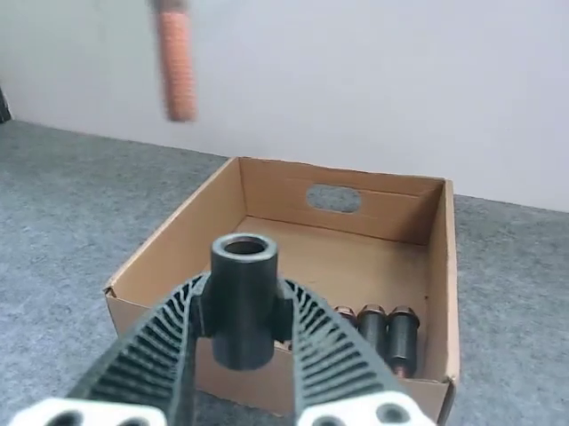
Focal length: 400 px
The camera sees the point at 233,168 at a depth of 36.6 cm.
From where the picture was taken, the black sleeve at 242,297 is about 10.9 cm away.
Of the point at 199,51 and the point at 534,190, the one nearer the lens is the point at 534,190.
